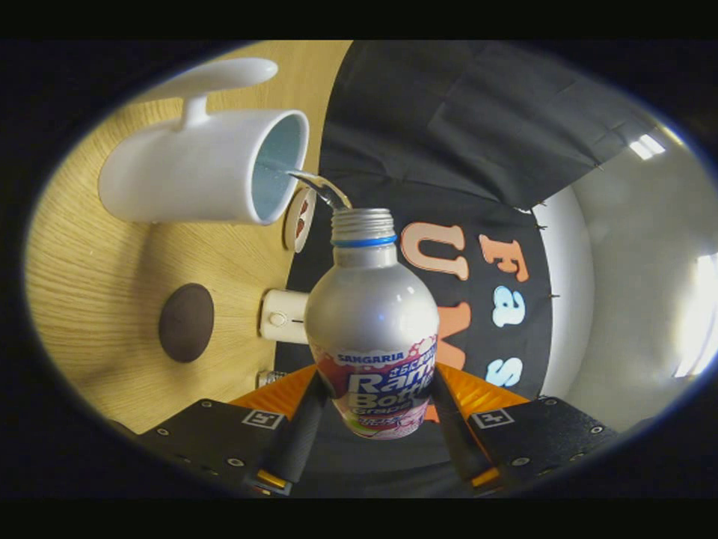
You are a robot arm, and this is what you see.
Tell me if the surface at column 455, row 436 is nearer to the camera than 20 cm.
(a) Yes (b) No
a
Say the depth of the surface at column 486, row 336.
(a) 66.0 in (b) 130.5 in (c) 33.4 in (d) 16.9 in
c
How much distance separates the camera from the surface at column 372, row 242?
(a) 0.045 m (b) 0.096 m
b
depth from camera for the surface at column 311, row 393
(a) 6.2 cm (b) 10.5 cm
b
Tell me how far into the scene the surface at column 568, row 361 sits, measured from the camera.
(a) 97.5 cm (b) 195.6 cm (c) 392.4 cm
a
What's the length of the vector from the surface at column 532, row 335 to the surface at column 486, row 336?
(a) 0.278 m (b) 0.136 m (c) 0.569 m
a
